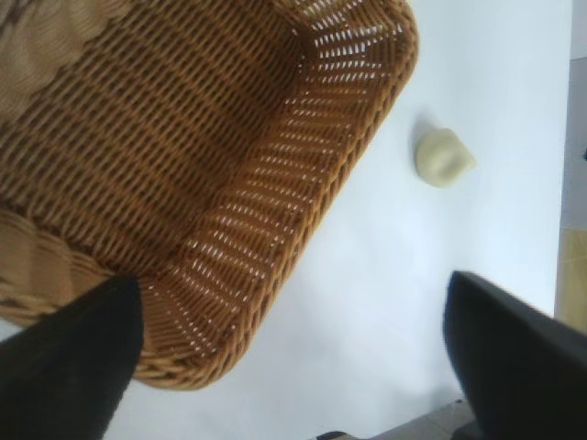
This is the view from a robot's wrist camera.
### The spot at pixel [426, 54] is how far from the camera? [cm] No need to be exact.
Its depth is about 47 cm.

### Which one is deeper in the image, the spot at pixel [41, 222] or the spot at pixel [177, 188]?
The spot at pixel [177, 188] is deeper.

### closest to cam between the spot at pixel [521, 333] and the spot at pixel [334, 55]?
The spot at pixel [521, 333] sits closer.

